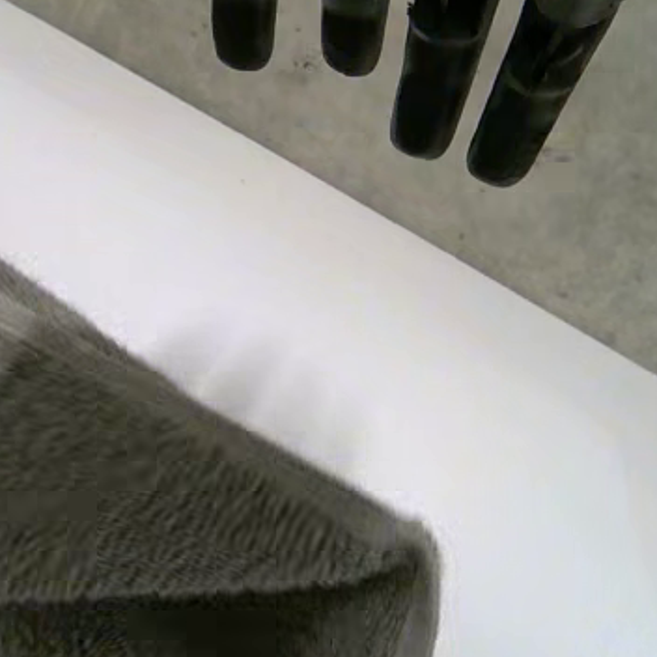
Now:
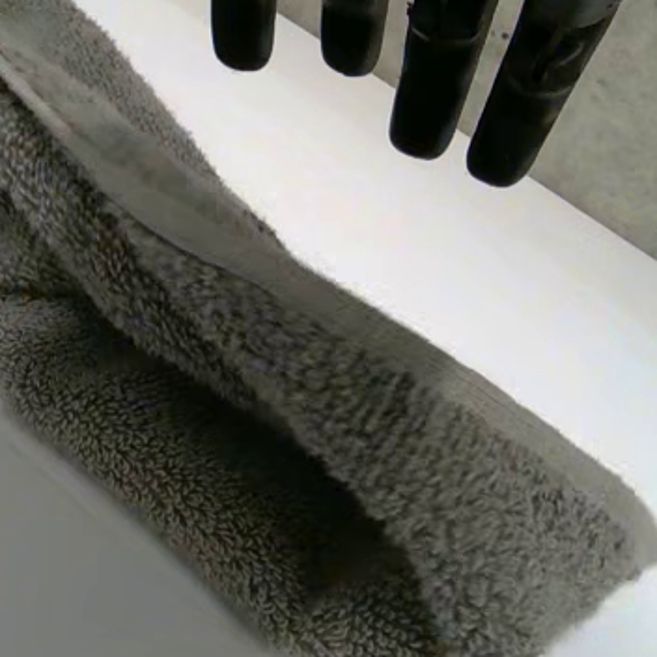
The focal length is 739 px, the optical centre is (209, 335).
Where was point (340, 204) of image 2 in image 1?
[137, 239]
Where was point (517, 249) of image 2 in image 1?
[319, 265]
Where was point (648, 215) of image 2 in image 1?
[450, 221]
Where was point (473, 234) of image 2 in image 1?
[274, 255]
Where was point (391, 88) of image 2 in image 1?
[205, 120]
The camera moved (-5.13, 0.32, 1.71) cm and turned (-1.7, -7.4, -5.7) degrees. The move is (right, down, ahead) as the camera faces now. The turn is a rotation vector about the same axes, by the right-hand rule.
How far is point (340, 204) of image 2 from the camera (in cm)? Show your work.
Match in image 1: (137, 239)
Lens distortion: small
Without the rotation = (137, 239) rotated by (1.7, 7.4, 5.7) degrees = (243, 215)
Disparity in x = 243 - 340 = -97 px
Pixels from centre = 243 - 209 = 34 px
Depth = (focal length * move right - pixels from centre * move ahead) / disparity = (739 * (-5.13) - 34 * 1.71) / (-97) = (-3791.07 - 58.14) / (-97) = -3849.21 / (-97) = 39.7 cm
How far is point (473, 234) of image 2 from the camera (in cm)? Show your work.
Match in image 1: (274, 255)
Lens distortion: small
Without the rotation = (274, 255) rotated by (1.7, 7.4, 5.7) degrees = (381, 243)
Disparity in x = 381 - 473 = -92 px
Pixels from centre = 381 - 209 = 172 px
Depth = (focal length * move right - pixels from centre * move ahead) / disparity = (739 * (-5.13) - 172 * 1.71) / (-92) = (-3791.07 - 294.12) / (-92) = -4085.19 / (-92) = 44.4 cm
